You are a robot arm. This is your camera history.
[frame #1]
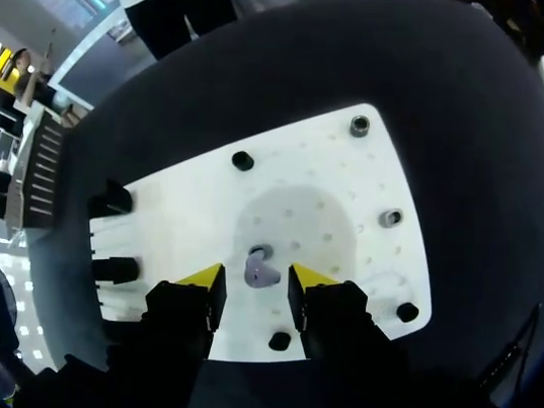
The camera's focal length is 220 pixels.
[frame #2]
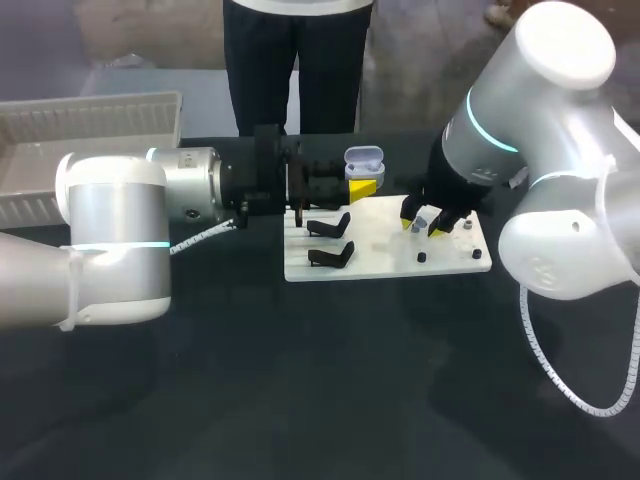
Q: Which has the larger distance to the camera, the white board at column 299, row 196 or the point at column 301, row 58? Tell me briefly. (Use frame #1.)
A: The point at column 301, row 58 is deeper.
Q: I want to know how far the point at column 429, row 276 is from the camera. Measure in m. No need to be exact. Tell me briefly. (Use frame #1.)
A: It's 0.10 metres away.
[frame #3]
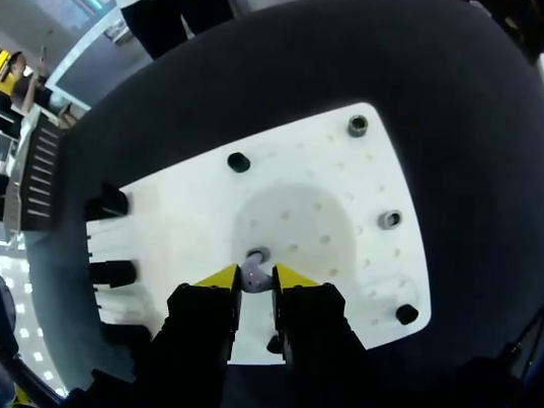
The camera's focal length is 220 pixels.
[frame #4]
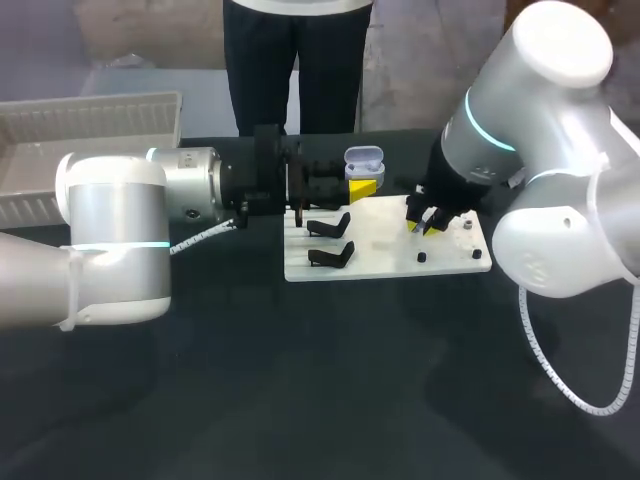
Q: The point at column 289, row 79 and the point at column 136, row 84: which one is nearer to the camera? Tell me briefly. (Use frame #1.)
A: That's the point at column 289, row 79.
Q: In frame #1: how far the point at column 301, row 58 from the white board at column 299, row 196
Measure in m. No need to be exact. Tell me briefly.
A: Approximately 0.12 metres.
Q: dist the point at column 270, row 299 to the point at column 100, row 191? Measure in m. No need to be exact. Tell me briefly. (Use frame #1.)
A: 0.22 metres or so.
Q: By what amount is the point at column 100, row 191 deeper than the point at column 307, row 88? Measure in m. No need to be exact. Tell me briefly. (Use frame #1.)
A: Roughly 0.04 metres.
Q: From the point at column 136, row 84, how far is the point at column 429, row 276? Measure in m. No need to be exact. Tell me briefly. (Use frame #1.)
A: Looks like 0.36 metres.
